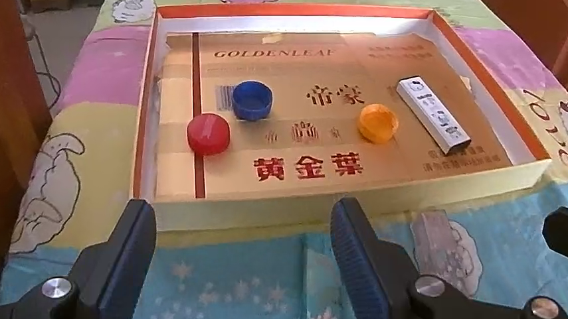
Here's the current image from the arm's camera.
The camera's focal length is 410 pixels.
Prompt: Tell me which of the shallow orange-rimmed tray located at (325, 59) and the red bottle cap located at (207, 130) is more distant from the lens.
Response: the shallow orange-rimmed tray

Prompt: In the real world, how wide is the red bottle cap located at (207, 130)? (in millimeters) Roughly is fine. Say it as you would aloud.
Response: thirty millimetres

